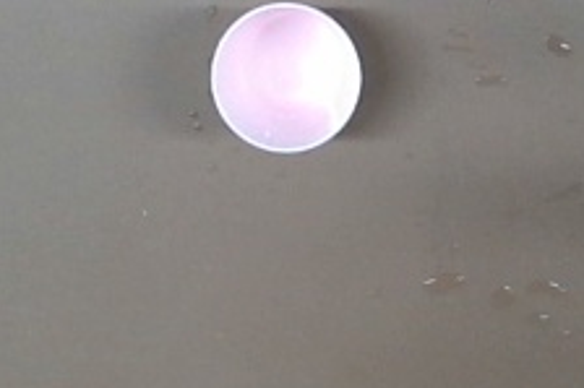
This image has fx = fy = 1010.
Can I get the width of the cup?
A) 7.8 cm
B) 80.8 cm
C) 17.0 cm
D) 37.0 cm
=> A) 7.8 cm
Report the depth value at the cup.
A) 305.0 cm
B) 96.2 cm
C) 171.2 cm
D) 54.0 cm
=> D) 54.0 cm
